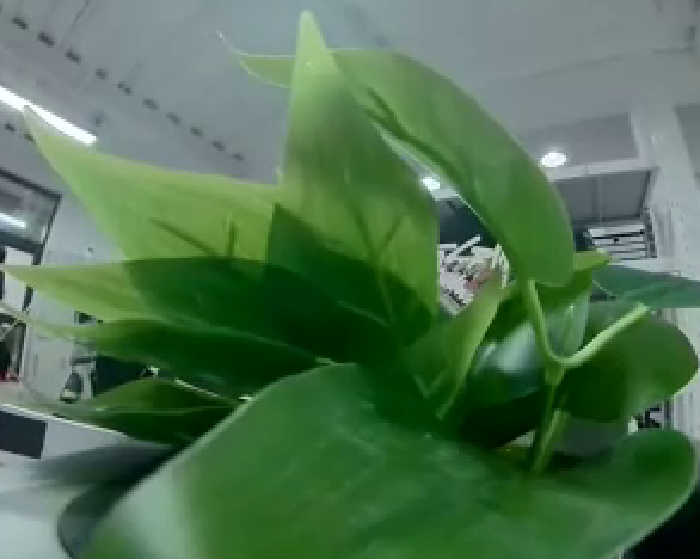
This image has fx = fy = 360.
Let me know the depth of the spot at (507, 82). roughly 2.19 metres
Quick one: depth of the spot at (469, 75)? roughly 2.20 metres
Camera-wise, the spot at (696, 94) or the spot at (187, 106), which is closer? the spot at (696, 94)
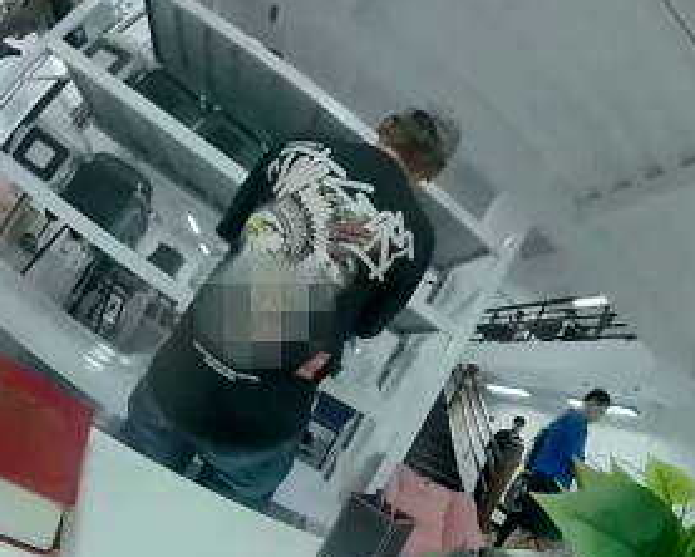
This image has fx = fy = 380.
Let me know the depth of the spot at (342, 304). roughly 0.86 metres
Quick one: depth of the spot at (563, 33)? roughly 1.67 metres
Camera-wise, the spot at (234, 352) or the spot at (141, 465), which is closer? the spot at (141, 465)
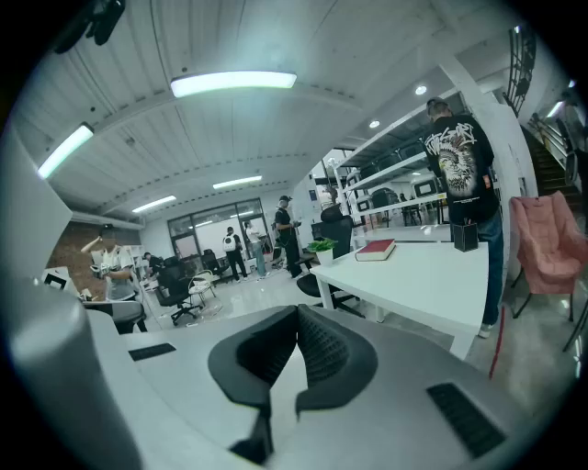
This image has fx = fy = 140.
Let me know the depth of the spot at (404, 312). roughly 0.32 metres
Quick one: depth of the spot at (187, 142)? roughly 1.80 metres
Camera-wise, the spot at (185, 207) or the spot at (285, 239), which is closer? the spot at (285, 239)
